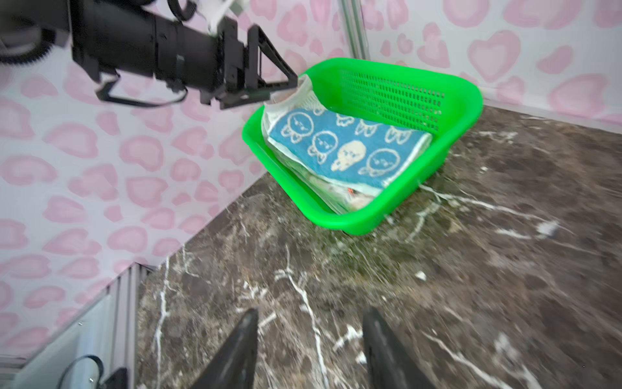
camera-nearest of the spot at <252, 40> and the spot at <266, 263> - The spot at <252, 40>.
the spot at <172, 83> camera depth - 9.0 inches.
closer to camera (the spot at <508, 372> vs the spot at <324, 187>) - The spot at <508, 372>.
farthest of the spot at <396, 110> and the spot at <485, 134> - The spot at <396, 110>.
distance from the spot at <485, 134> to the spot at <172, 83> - 17.0 inches.
